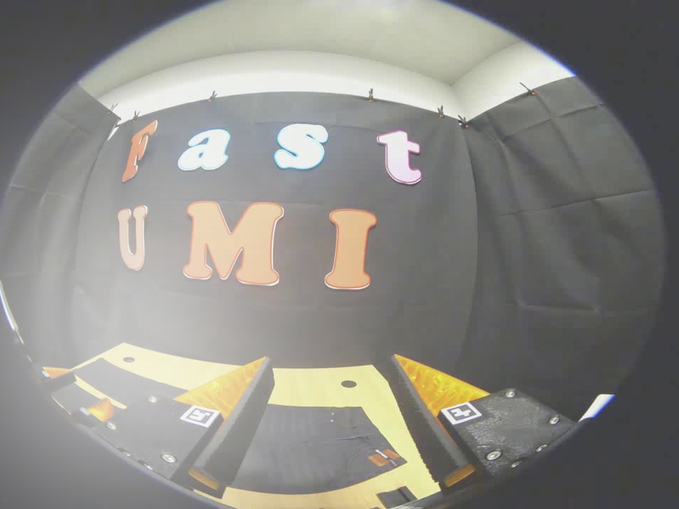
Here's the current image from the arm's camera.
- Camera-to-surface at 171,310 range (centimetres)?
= 62.1
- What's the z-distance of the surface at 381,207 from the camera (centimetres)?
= 75.1
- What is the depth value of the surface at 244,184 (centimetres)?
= 65.7
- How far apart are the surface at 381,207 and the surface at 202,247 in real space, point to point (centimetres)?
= 61.9
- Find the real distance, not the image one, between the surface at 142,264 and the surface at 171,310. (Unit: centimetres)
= 22.8
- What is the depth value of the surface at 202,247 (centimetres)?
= 63.4
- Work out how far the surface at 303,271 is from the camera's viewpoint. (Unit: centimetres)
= 71.0
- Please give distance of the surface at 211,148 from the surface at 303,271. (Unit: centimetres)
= 60.3
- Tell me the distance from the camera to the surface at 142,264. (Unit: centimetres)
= 59.4
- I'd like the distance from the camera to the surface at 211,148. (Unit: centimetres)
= 62.7
